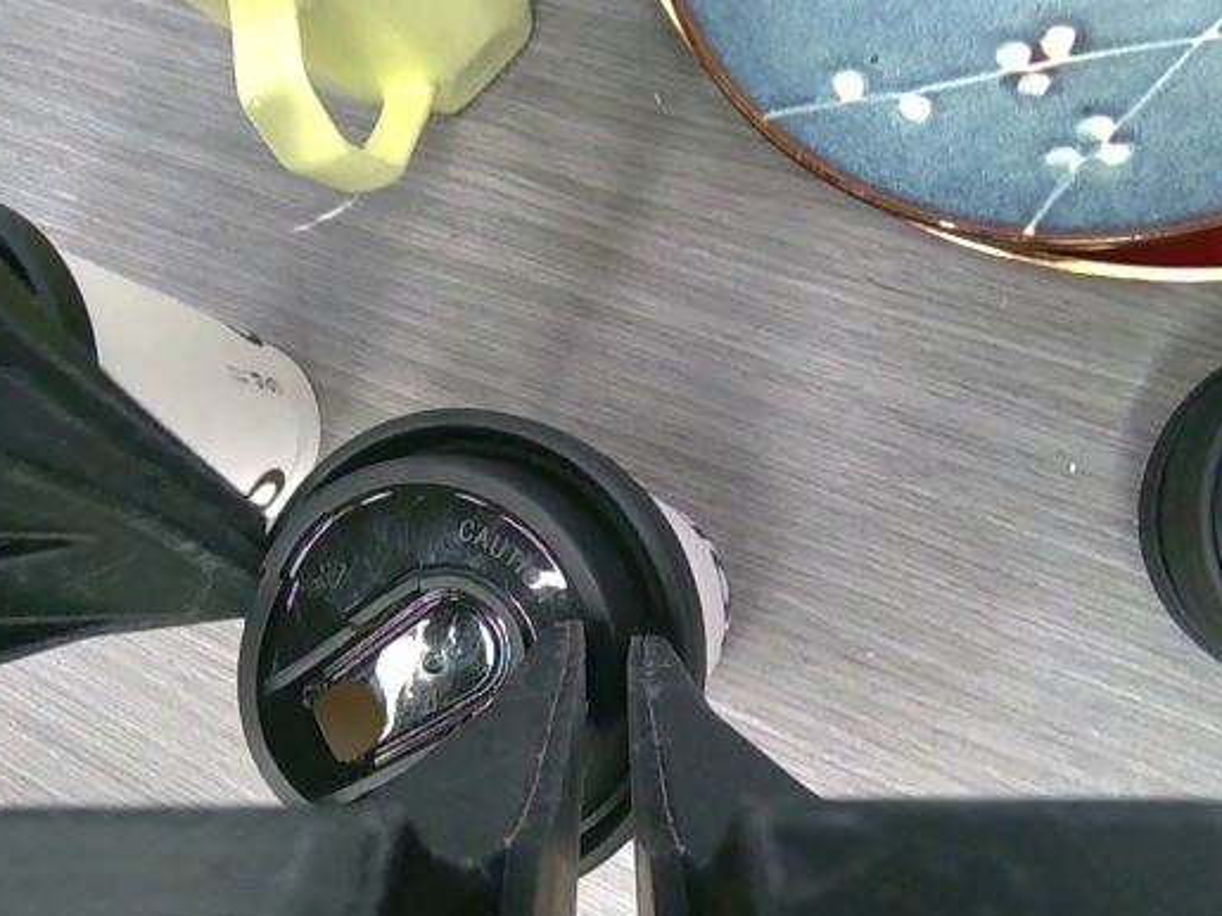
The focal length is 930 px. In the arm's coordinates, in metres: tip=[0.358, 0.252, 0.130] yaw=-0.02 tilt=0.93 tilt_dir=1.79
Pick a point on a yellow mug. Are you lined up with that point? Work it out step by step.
Yellow mug: pixel (404, 46)
Going straight down, the gripper lands at: (736, 620)
Error right in the image ≈ -0.072 m
Error up in the image ≈ 0.144 m
Image right, in the arm's axes = (cos(yaw), sin(yaw)) = (cos(-0.02), sin(-0.02)) = (1.000, -0.020)
Image up, in the arm's axes = (-sin(yaw), cos(yaw)) = (0.020, 1.000)
Move = error right × image right + error up × image up = -0.072 × (1.000, -0.020) + 0.144 × (0.020, 1.000) = (-0.069, 0.145) m
Target = tip + move = (0.358, 0.252) + (-0.069, 0.145) = (0.289, 0.397) m
Length of the move = √((-0.069)² + 0.145²) = 0.161 m
Lined up (within 0.02 m)? 0.161 ≥ 0.02, so no
